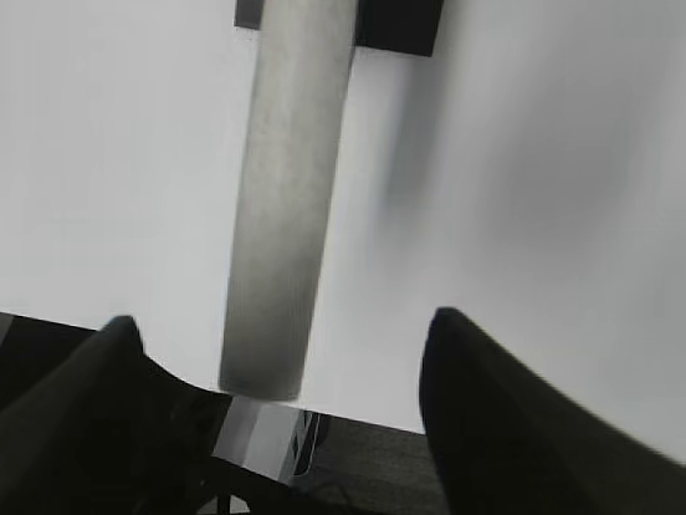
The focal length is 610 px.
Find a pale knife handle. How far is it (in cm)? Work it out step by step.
Location: (283, 183)
Opposite edges: (242, 171), (333, 183)
Size in pixels = √((333 - 242)² + (183 - 171)²) = 92 px
True size ≈ 1.8 cm
Depth = focal length × true size / size in pixels = 610 × 1.8 / 92 = 11.9 cm
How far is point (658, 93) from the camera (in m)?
0.234
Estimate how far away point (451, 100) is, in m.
0.245
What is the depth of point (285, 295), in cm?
12.5
